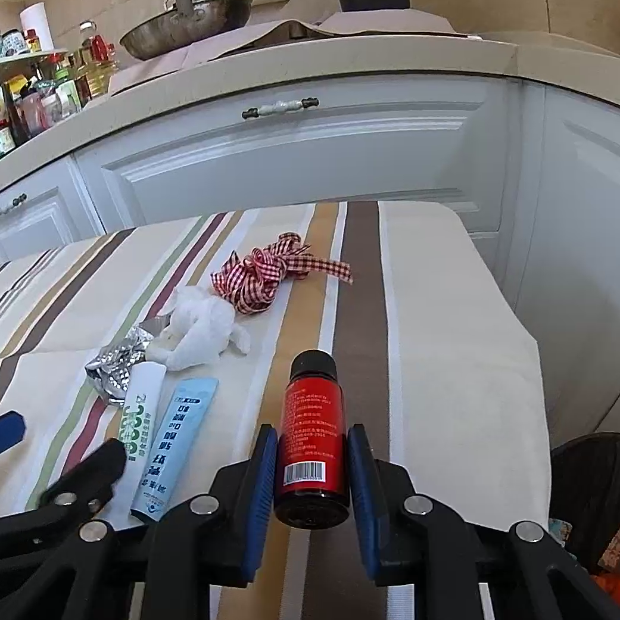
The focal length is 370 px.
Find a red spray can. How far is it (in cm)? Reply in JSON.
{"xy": [311, 497], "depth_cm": 9.6}
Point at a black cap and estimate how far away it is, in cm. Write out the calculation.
Pixel: (311, 362)
Edge pixels: (291, 365), (336, 365)
Size in pixels = 336 - 291 = 45 px
Actual size ≈ 1.7 cm
Depth = focal length · actual size / size in pixels = 370 · 1.7 / 45 = 14.0 cm
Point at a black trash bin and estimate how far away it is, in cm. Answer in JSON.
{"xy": [609, 480], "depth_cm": 29.2}
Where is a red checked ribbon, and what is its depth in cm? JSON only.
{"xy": [248, 282], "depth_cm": 22.2}
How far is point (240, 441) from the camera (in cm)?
16.4
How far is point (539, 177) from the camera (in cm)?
49.6
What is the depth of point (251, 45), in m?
0.447
